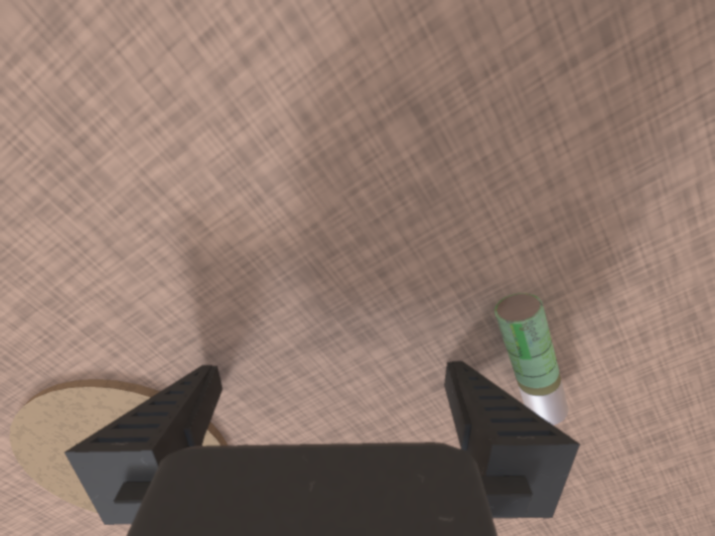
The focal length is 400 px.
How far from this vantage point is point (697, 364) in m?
0.15

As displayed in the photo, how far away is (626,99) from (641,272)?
0.06 m

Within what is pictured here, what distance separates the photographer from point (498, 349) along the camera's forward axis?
0.14 meters

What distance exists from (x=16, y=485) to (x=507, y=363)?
22.3cm

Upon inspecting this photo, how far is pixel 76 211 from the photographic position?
0.383 feet

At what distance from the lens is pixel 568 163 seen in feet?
0.36

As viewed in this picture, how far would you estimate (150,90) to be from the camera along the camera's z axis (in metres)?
0.10

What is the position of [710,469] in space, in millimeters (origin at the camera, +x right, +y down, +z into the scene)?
(156, 90, 178)

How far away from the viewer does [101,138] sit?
0.350ft

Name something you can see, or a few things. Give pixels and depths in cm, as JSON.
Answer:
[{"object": "battery", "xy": [532, 354], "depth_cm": 12.5}]

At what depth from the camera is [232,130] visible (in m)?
0.11

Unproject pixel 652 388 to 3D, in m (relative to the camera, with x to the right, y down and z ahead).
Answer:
(0.113, 0.046, 0.153)

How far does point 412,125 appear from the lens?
10.5 cm
